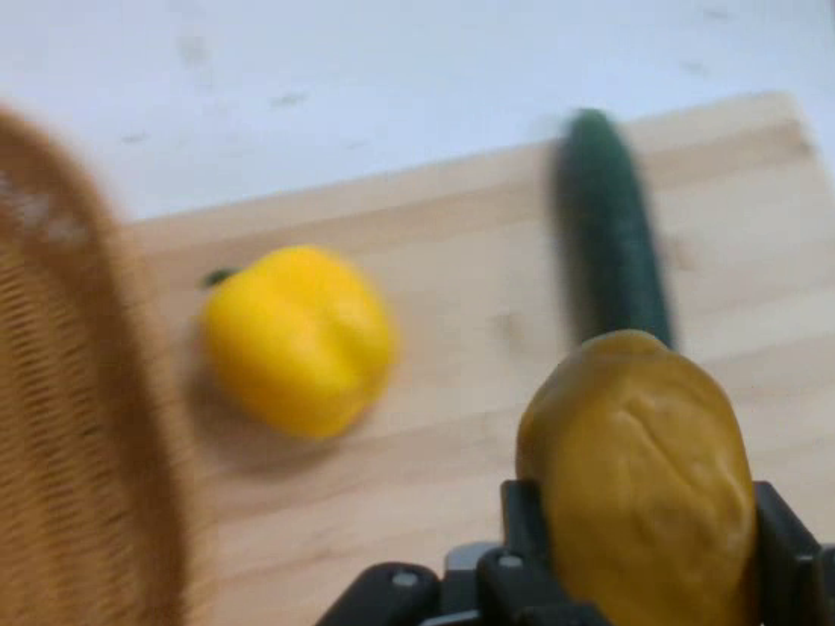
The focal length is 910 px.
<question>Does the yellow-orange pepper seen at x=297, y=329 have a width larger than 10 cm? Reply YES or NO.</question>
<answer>NO</answer>
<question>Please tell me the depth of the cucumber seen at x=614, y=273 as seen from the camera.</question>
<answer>16.7 in</answer>
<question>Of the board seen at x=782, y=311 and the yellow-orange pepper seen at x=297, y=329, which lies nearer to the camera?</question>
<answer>The yellow-orange pepper</answer>
